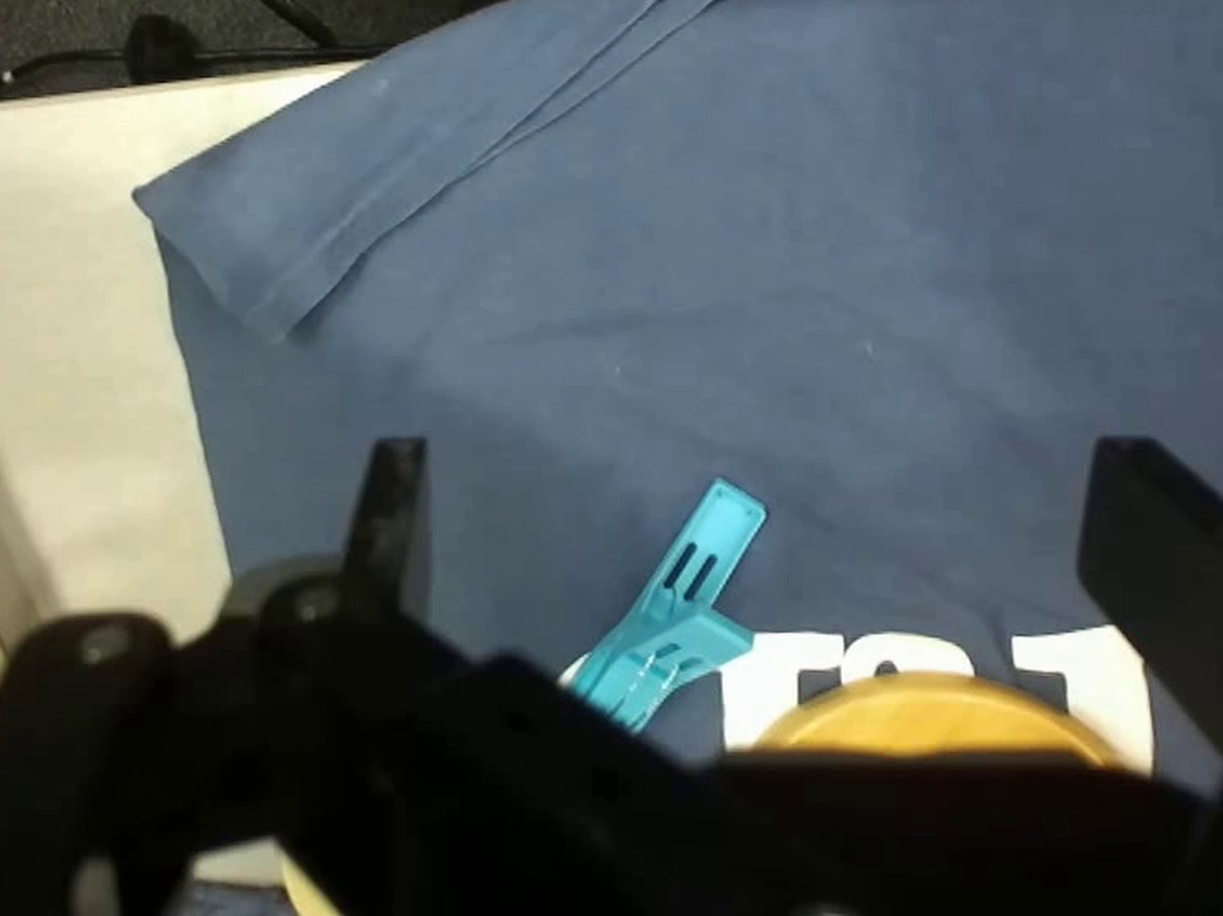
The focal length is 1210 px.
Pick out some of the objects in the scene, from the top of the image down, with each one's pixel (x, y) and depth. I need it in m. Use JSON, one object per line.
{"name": "turquoise plastic clip", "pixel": [671, 636], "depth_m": 0.440}
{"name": "yellow round object", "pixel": [903, 714], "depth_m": 0.448}

